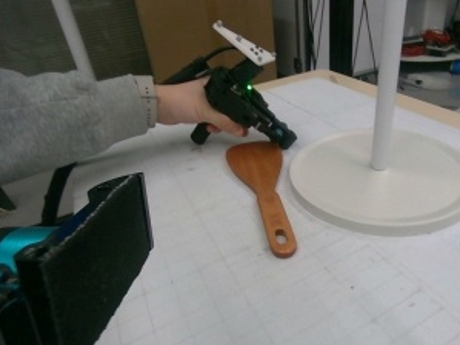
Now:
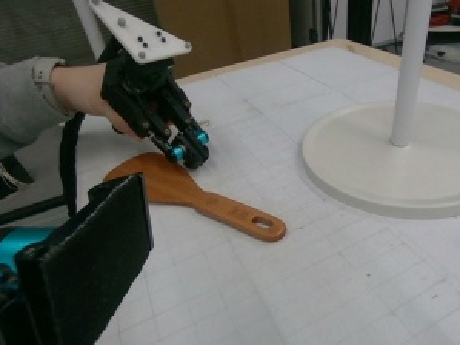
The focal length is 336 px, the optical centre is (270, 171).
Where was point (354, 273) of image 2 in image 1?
[339, 286]
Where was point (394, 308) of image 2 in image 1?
[376, 317]
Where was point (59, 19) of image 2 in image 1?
[47, 46]
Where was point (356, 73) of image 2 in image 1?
[338, 102]
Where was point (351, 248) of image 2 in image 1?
[336, 264]
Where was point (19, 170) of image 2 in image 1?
[1, 197]
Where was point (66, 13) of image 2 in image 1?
[55, 41]
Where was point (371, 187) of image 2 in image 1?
[353, 207]
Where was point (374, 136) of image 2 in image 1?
[355, 161]
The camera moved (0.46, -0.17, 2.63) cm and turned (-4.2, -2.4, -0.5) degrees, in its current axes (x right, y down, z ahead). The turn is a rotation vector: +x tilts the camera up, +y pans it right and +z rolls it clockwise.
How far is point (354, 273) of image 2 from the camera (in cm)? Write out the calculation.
Match in image 1: (339, 286)
Lens distortion: small
Corrected for the turn = (339, 286) rotated by (4.2, 2.4, 0.5) degrees = (351, 261)
Disparity in y = 261 − 273 = -12 px
Pixels from centre = 261 − 171 = 90 px
Depth = (focal length × move down − pixels from centre × move ahead) / disparity = (336 × (-0.17) − 90 × 2.63) / (-12) = (-57.12 − 236.7) / (-12) = -293.82 / (-12) = 24.5 cm
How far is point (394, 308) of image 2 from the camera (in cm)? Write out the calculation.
Match in image 1: (376, 317)
Lens distortion: small
Corrected for the turn = (376, 317) rotated by (4.2, 2.4, 0.5) degrees = (387, 291)
Disparity in y = 291 − 308 = -17 px
Pixels from centre = 291 − 171 = 120 px
Depth = (focal length × move down − pixels from centre × move ahead) / disparity = (336 × (-0.17) − 120 × 2.63) / (-17) = (-57.12 − 315.6) / (-17) = -372.72 / (-17) = 21.9 cm
